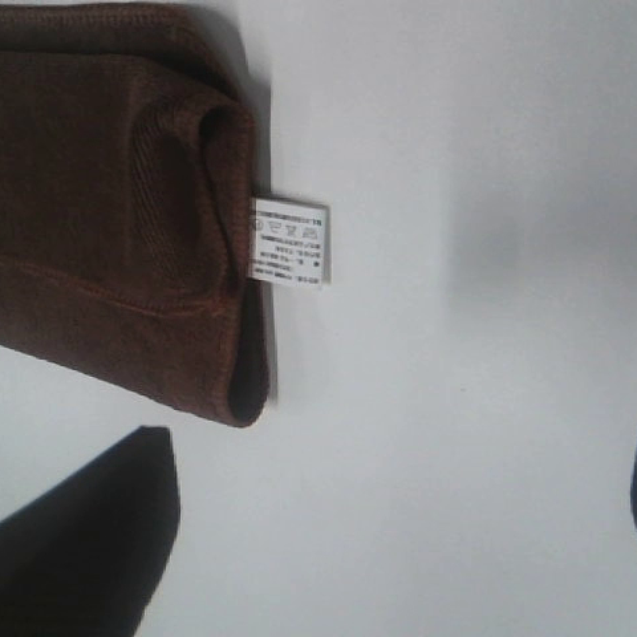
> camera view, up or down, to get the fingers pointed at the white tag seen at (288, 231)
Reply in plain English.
It has to go up to point at the white tag seen at (288, 231).
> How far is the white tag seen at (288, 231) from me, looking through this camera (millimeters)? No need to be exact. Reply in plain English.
I'd say 201 millimeters.
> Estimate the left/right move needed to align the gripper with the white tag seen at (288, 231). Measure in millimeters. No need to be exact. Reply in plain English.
That's 31 millimeters to the left.
